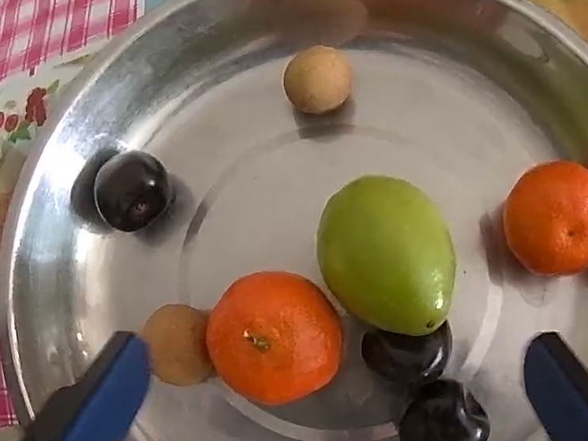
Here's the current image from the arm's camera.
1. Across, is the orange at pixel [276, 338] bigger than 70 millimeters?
Nope.
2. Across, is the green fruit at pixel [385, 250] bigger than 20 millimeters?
Yep.
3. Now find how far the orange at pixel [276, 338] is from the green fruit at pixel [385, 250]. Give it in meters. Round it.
0.04 meters.
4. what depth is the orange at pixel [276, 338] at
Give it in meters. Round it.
0.13 meters.
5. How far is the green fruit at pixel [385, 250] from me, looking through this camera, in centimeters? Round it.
13 centimeters.
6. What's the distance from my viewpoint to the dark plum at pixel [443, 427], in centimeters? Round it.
13 centimeters.
